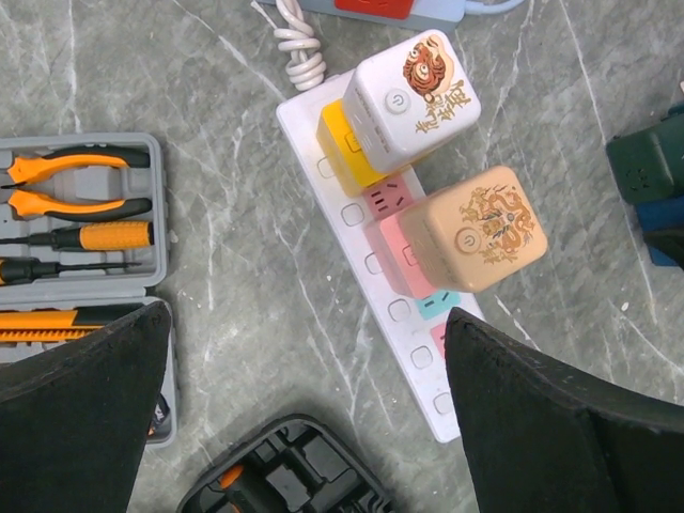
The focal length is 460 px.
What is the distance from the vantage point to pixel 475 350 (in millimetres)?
118

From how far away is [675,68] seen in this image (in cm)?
41.6

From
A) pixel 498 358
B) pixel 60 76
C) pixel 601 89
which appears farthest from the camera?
pixel 601 89

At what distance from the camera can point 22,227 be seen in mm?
355

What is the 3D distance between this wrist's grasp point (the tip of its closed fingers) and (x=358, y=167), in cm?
17.3

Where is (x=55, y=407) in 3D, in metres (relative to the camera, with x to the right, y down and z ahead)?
(-0.053, 0.028, 0.083)

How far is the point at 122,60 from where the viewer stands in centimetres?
37.6

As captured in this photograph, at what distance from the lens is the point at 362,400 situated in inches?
15.62

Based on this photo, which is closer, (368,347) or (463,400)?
(463,400)

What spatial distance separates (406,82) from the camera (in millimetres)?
246

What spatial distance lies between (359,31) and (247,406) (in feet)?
1.092

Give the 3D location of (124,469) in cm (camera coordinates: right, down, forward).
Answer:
(-5.5, 5.4, 11.3)

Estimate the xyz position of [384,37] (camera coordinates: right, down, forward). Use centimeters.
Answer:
(3.6, -18.6, 39.4)

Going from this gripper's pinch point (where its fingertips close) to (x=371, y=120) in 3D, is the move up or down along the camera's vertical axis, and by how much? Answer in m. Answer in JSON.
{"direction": "up", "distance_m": 0.093}

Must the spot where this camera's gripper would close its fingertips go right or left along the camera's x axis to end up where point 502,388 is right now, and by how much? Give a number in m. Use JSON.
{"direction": "right", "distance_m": 0.046}

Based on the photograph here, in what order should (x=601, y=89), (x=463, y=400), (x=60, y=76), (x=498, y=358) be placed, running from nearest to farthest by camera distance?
(x=498, y=358)
(x=463, y=400)
(x=60, y=76)
(x=601, y=89)

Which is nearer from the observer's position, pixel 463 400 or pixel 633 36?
pixel 463 400

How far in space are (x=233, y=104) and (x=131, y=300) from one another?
181mm

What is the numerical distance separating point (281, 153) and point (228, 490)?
274mm

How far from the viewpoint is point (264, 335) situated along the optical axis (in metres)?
0.389

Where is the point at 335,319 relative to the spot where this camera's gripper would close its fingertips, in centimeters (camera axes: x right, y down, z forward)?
(0.5, 3.5, 24.5)

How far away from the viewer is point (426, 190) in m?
0.399

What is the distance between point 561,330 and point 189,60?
395 millimetres

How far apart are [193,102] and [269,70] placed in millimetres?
69

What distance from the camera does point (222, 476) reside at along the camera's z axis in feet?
1.179

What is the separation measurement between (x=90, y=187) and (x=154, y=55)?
123 mm

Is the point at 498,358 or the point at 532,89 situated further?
the point at 532,89
